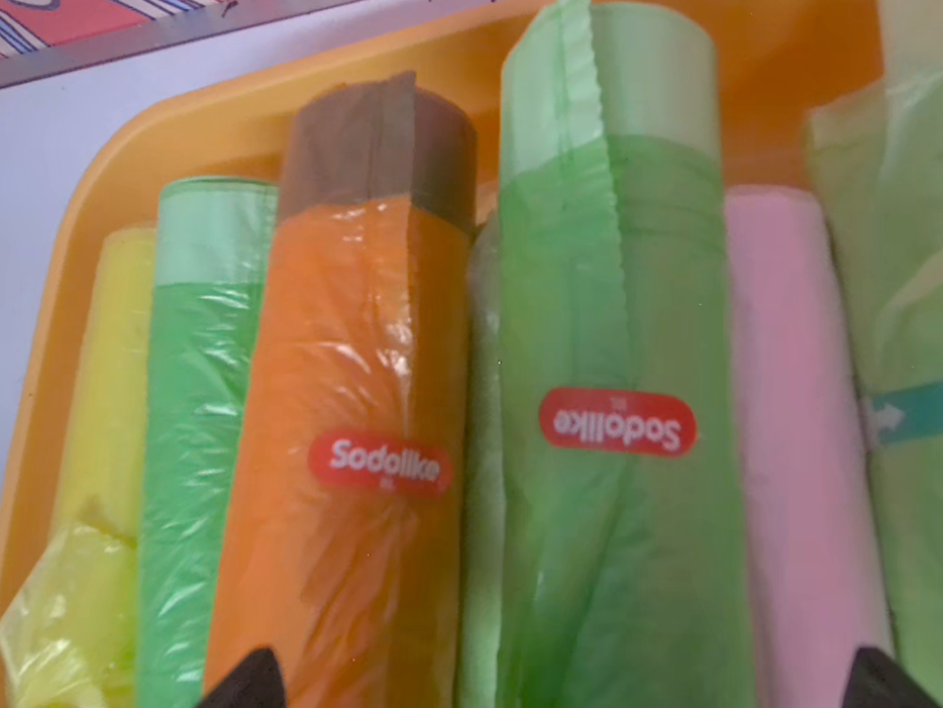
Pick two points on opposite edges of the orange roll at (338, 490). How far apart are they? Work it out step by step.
Physical span ≈ 4.5 cm
Endpoints: (235, 484), (459, 499)
Span in pixels = √((459 − 235)² + (499 − 484)²) = 225 px
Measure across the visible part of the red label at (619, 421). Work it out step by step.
Physical span ≈ 2.6 cm
Endpoints: (539, 414), (696, 428)
Span in pixels = √((696 − 539)² + (428 − 414)²) = 158 px
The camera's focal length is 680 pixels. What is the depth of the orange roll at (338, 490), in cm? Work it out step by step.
Distance from the camera = focal length × physical span / span in pixels = 680 × 4.5 / 225 = 13.6 cm
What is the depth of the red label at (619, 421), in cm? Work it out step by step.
Distance from the camera = focal length × physical span / span in pixels = 680 × 2.6 / 158 = 11.2 cm
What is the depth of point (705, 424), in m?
0.115
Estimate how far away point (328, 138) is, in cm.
15.3
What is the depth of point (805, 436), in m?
0.138
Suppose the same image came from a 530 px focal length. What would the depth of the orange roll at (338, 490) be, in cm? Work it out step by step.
Distance from the camera = focal length × physical span / span in pixels = 530 × 4.5 / 225 = 10.6 cm
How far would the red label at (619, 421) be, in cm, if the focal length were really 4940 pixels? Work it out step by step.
Distance from the camera = focal length × physical span / span in pixels = 4940 × 2.6 / 158 = 81.3 cm
